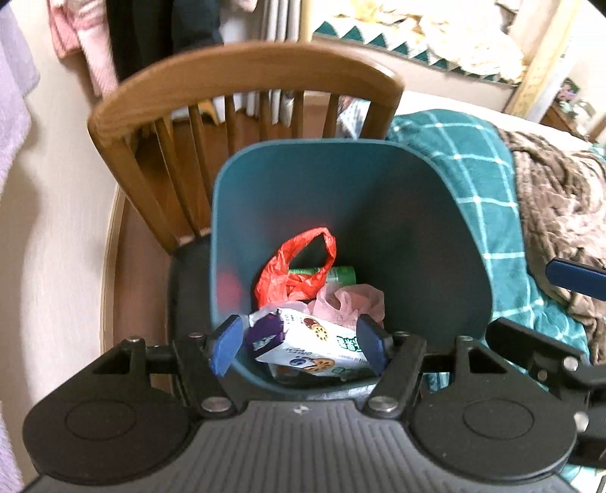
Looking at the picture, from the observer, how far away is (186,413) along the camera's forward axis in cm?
5.3

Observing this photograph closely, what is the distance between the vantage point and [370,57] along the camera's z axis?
3.868 feet

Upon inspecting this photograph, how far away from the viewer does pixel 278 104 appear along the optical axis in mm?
1236

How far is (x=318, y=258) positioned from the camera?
1.412 ft

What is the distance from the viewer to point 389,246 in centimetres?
36.7

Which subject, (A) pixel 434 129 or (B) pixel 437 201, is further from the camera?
(A) pixel 434 129

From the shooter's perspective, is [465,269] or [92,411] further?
[465,269]

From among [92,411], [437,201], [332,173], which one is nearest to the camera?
[92,411]

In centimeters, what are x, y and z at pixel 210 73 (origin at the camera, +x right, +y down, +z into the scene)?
(-12.0, -23.3, 30.3)

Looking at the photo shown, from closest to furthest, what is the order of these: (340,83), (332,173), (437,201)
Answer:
(437,201) < (332,173) < (340,83)

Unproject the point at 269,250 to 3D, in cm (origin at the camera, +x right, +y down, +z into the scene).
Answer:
(-4.6, 0.0, 40.2)

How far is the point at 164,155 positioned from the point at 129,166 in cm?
6.0

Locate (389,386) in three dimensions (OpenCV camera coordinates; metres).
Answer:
(0.022, 0.034, 0.063)

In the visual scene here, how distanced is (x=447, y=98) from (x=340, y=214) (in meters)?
1.688

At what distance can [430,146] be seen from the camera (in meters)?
0.487

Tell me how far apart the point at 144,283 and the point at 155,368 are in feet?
3.338

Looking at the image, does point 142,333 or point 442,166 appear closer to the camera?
point 442,166

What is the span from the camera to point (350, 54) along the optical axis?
319mm

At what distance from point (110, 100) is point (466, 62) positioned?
69.07 inches

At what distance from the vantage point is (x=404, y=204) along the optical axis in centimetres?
31.4

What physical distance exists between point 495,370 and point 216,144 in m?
1.398

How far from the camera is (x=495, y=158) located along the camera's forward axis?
46.6 centimetres

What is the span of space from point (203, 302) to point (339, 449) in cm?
48.2
